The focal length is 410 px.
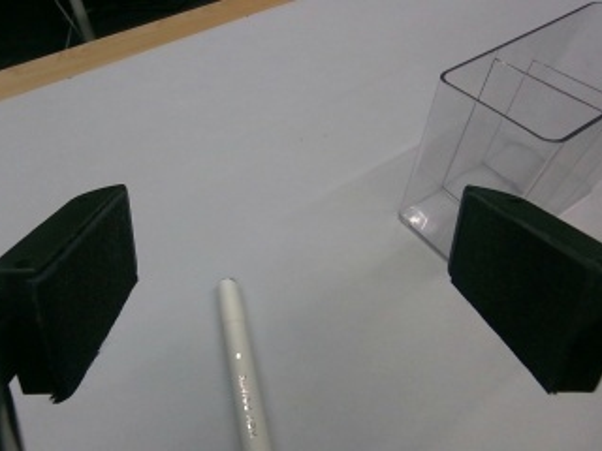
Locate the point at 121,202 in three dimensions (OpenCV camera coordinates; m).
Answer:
(-0.040, -0.005, 0.088)

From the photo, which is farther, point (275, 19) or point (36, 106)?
point (275, 19)

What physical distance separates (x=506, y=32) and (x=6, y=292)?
0.492 meters

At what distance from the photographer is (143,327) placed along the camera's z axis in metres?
0.225

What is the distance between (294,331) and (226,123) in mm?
194

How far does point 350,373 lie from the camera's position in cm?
21.3

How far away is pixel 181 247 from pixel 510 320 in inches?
8.28

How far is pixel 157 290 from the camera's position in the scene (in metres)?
0.240

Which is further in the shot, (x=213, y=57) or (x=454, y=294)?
(x=213, y=57)

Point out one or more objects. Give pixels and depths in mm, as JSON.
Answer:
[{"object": "white pen", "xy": [243, 371], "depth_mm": 201}]

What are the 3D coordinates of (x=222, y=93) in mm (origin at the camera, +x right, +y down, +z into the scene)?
(-72, -121, 368)

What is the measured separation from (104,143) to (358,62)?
0.245 meters

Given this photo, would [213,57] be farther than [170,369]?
Yes

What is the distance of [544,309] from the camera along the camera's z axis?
3.18 inches

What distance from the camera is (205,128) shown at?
33.5cm

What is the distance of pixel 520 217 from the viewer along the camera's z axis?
8.7 centimetres

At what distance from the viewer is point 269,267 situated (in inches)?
9.90

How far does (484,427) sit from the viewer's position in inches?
7.83
